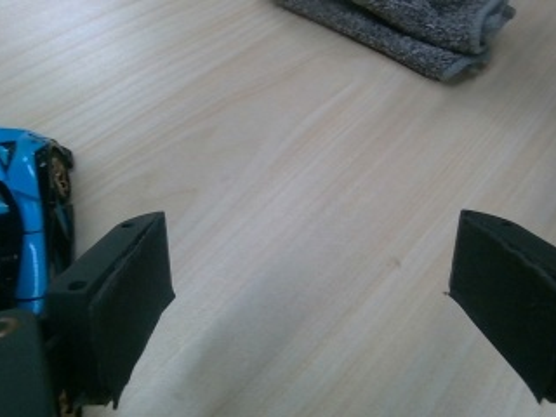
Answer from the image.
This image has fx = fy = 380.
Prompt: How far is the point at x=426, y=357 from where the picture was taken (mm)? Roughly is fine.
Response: 146mm

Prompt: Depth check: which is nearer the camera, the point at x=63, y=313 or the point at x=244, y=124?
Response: The point at x=63, y=313

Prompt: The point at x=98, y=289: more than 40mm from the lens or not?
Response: Yep

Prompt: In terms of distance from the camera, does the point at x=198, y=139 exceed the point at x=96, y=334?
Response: Yep

